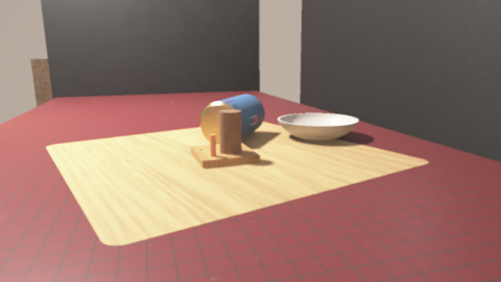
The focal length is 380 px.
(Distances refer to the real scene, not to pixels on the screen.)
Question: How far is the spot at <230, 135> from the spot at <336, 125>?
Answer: 174 mm

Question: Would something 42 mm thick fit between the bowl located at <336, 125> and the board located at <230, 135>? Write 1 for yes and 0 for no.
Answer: 1

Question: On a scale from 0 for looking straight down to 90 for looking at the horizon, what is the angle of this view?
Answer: 77 deg

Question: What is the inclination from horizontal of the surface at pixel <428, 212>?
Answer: 0 deg

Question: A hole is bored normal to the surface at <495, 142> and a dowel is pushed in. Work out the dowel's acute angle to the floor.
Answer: 0 deg

